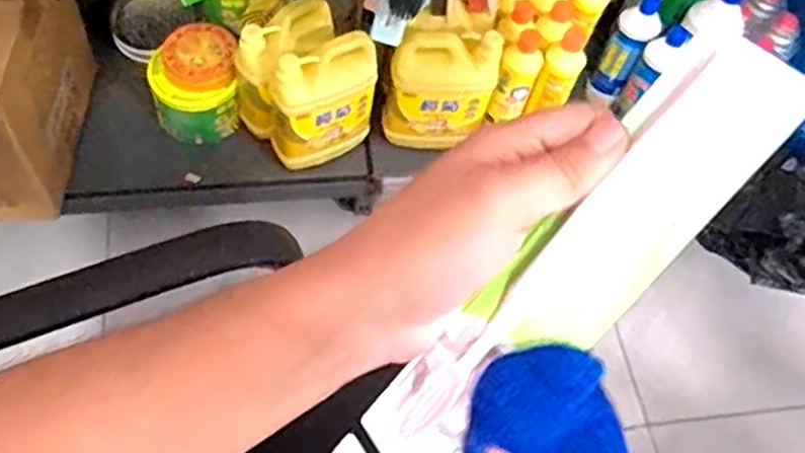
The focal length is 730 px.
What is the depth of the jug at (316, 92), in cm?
101.0
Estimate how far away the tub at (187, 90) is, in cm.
110.2
